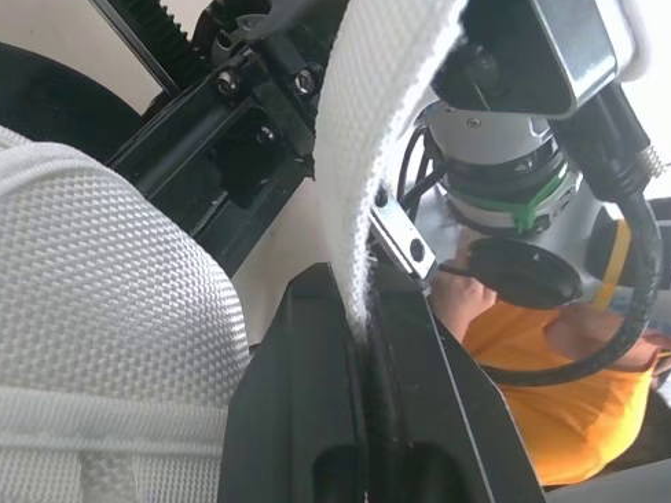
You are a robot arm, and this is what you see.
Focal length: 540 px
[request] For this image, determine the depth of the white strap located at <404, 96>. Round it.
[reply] Close to 6 centimeters.
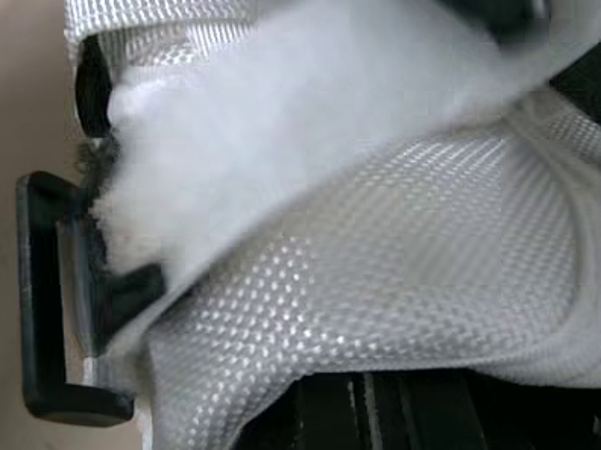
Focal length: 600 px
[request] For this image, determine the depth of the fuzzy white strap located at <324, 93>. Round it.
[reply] Close to 7 centimeters.
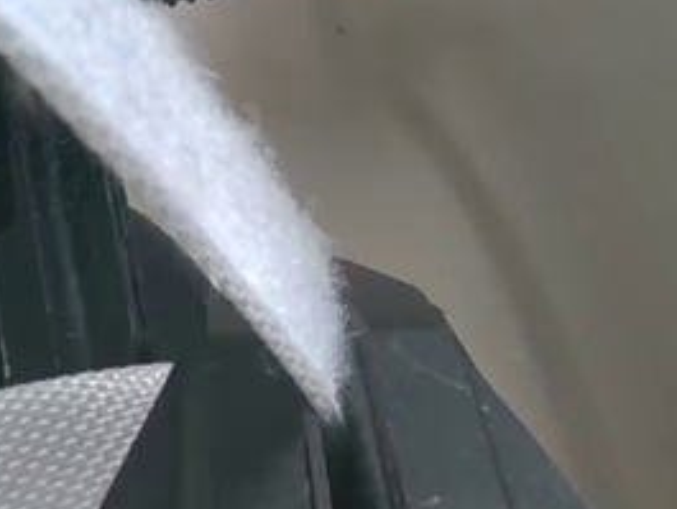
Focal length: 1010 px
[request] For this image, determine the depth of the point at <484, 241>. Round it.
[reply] Close to 18 centimeters.
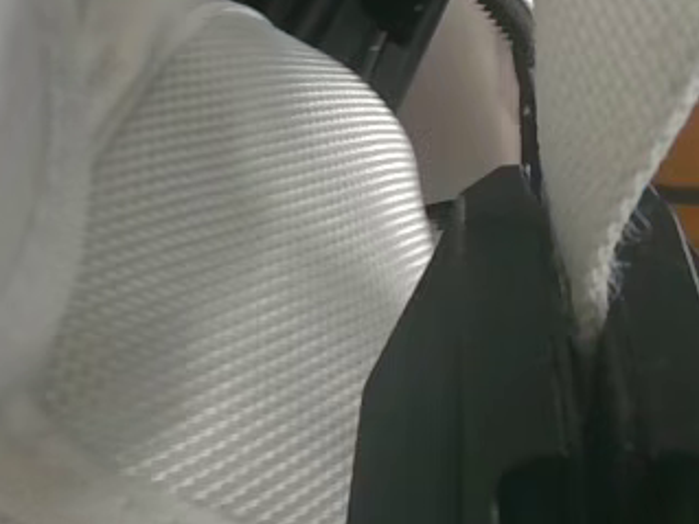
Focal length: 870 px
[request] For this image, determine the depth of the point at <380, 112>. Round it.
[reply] Close to 13 centimeters.
